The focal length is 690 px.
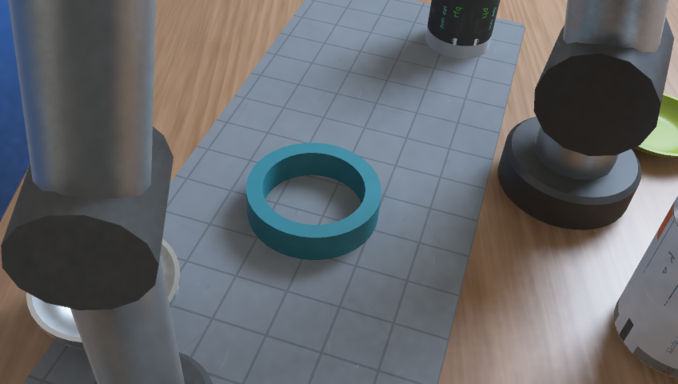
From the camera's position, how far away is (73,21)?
0.19m

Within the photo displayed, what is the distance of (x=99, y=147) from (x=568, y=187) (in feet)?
1.25

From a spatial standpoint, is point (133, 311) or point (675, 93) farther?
point (675, 93)

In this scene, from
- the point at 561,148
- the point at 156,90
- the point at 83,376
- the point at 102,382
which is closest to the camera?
the point at 102,382

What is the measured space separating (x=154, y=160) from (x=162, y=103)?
0.36 meters

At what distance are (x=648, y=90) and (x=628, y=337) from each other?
158 mm

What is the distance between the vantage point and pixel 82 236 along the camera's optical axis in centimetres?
23.3

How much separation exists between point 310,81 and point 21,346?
33.9 cm

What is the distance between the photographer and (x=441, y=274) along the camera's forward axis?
1.601 ft

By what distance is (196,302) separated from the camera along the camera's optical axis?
1.504ft

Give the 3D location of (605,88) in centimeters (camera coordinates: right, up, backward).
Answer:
(17.2, 6.7, -44.5)

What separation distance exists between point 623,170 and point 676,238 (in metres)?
0.15

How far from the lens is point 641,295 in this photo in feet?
1.40

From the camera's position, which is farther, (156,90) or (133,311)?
(156,90)

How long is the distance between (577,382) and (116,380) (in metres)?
0.28

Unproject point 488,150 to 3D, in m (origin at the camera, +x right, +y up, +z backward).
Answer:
(0.127, 0.035, -0.587)

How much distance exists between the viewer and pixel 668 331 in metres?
0.41

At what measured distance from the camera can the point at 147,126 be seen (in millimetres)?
231

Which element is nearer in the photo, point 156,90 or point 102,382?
point 102,382

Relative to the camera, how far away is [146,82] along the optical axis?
0.714 ft

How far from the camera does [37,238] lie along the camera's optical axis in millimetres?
232

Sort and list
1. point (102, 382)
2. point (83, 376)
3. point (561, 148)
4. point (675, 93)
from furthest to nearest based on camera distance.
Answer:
point (675, 93), point (561, 148), point (83, 376), point (102, 382)

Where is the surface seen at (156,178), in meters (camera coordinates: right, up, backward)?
(-0.069, 0.005, -0.261)
